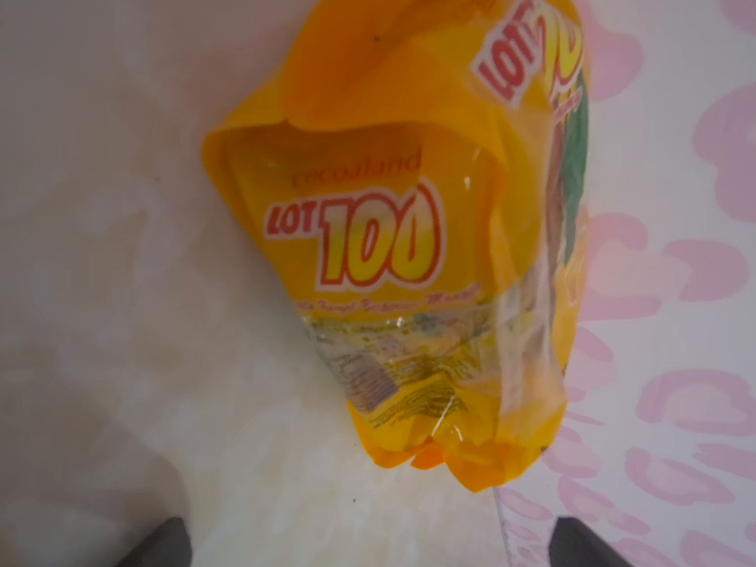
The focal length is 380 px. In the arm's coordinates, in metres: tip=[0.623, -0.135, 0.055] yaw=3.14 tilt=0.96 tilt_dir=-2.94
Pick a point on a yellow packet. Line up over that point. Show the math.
Yellow packet: pixel (398, 167)
Going straight down, the gripper lands at: (255, 475)
Error right in the picture ~ 0.009 m
Error up in the picture ~ 0.081 m
Picture right, in the arm's axes = (cos(yaw), sin(yaw)) = (cos(3.14), sin(3.14)) = (-1.000, 0.002)
Picture up, in the arm's axes = (-sin(yaw), cos(yaw)) = (-0.002, -1.000)
Move = error right * picture right + error up * picture up = 0.009 * (-1.000, 0.002) + 0.081 * (-0.002, -1.000) = (-0.009, -0.081) m
New position = tip + move = (0.623, -0.135) + (-0.009, -0.081) = (0.614, -0.216) m
Distance to move = sqrt((-0.009)**2 + (-0.081)**2) = 0.081 m
Lined up to begin with (within 0.02 m)? 0.081 >= 0.02, so no
